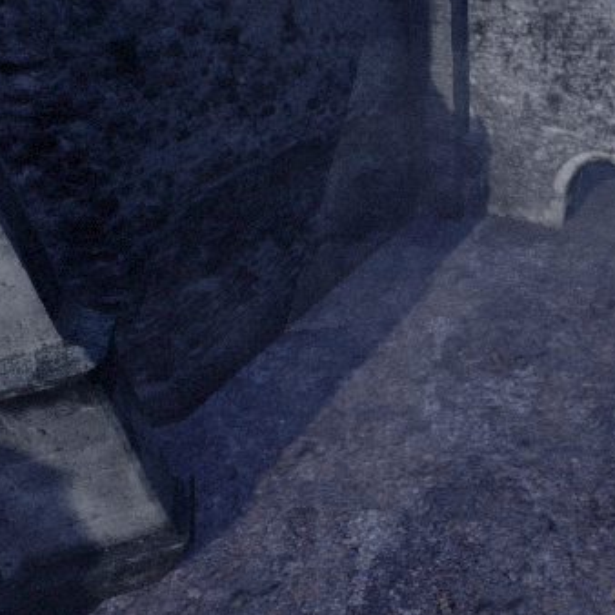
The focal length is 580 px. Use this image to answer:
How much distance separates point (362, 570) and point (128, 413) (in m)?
2.45

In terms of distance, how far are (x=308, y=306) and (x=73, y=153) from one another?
407cm

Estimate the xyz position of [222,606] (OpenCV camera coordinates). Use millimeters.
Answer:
(-689, 2611, 5226)

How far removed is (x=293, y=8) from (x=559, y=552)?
21.8ft

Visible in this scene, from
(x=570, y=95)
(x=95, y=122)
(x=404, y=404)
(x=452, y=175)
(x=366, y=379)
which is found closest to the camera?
(x=95, y=122)

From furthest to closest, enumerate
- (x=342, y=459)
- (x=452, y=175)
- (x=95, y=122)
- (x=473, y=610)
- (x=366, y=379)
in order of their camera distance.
(x=452, y=175), (x=366, y=379), (x=342, y=459), (x=95, y=122), (x=473, y=610)

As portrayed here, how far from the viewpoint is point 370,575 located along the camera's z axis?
5127 mm

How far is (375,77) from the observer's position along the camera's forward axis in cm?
881

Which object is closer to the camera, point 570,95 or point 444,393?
point 444,393

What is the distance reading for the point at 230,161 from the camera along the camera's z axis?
6.98 metres

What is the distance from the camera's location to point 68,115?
18.1 ft

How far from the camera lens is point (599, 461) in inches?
218

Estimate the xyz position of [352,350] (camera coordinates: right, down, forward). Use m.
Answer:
(0.66, 0.58, 7.89)

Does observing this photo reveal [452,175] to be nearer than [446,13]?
No

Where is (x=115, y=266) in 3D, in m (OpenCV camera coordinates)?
(-1.83, -0.40, 6.22)

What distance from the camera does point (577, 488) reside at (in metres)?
5.35

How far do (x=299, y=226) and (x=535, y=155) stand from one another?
4309 mm

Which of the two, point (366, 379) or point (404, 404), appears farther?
point (366, 379)

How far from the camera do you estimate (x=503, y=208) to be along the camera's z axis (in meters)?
10.3

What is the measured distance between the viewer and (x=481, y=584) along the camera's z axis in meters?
4.80

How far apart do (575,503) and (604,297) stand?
12.1 ft

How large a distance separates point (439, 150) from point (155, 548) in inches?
300

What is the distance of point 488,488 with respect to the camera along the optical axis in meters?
5.59
